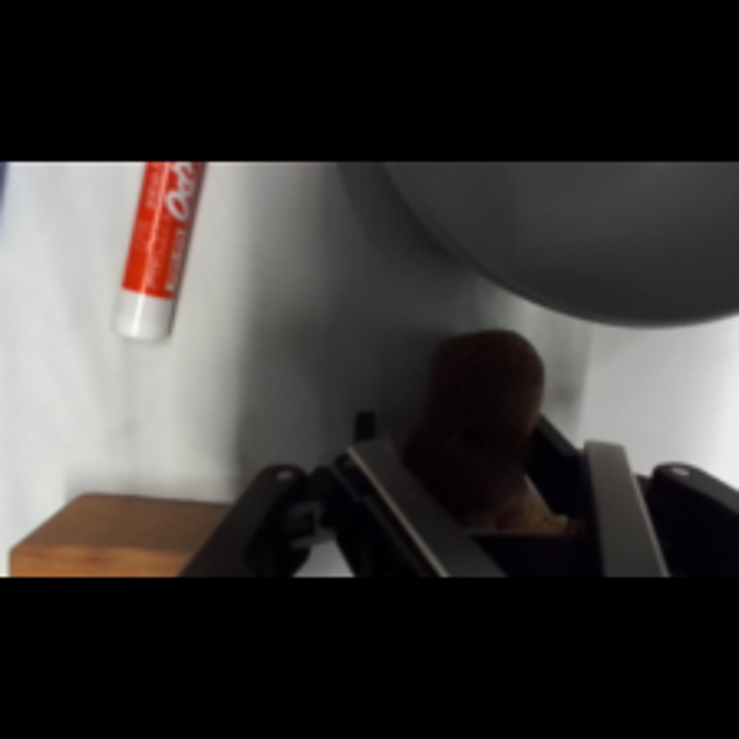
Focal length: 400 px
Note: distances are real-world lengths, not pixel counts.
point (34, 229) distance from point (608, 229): 216 millimetres.
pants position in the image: Not in the image.
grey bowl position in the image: (562, 232)
